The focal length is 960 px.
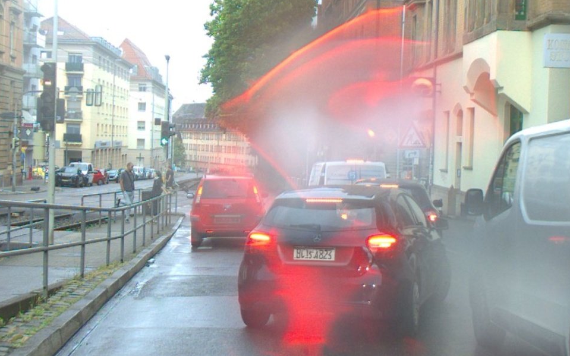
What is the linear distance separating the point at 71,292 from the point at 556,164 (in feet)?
19.6

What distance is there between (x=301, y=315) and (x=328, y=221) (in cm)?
92

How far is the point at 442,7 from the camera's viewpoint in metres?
33.8

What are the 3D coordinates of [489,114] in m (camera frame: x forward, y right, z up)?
(27.15, 5.71, 1.69)

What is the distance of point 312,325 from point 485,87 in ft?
58.5

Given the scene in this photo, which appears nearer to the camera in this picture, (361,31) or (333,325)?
(333,325)

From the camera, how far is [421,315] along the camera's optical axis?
9387 millimetres

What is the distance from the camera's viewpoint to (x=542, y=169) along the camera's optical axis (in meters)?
7.32

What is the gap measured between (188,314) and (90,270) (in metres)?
4.60

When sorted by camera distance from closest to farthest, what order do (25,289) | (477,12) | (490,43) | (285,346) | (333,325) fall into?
1. (285,346)
2. (333,325)
3. (25,289)
4. (490,43)
5. (477,12)

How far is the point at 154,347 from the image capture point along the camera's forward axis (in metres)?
8.34

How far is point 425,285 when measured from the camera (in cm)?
980

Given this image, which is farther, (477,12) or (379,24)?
(379,24)

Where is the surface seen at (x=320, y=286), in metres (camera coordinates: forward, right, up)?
(9.03, 0.33, -0.98)

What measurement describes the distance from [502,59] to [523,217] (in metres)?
16.1

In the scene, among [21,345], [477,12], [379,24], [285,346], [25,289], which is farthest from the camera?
[379,24]

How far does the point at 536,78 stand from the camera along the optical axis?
896 inches

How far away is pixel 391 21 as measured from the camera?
197 ft

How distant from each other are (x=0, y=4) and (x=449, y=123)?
37426 mm

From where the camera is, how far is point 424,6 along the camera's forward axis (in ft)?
123

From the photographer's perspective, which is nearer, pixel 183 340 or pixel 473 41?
pixel 183 340

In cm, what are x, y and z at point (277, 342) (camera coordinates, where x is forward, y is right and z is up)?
(885, -7, -145)

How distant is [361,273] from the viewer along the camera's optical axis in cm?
903
